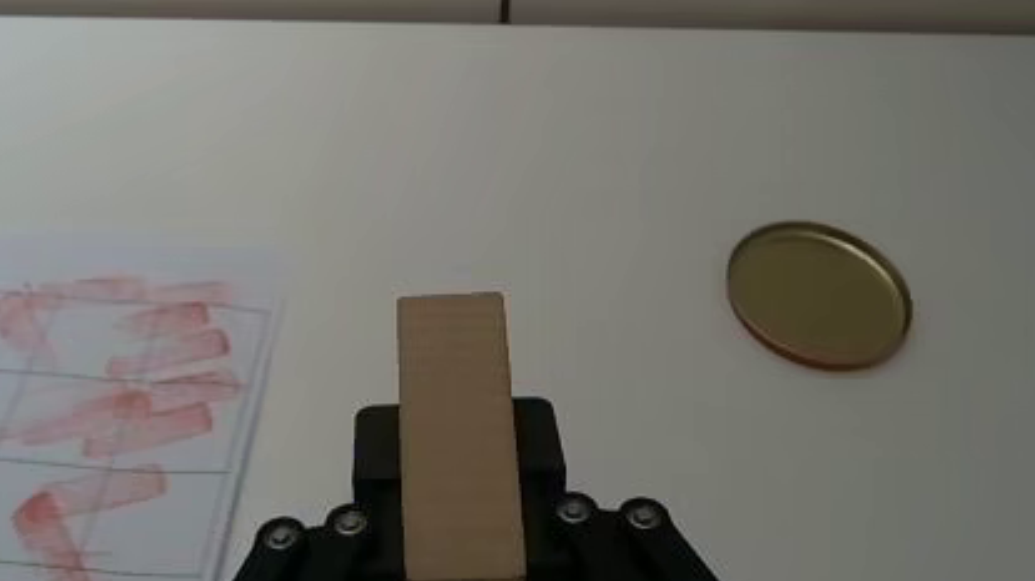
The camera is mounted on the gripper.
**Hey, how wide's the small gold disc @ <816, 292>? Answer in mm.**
70mm

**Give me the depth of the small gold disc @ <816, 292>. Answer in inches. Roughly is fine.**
15in

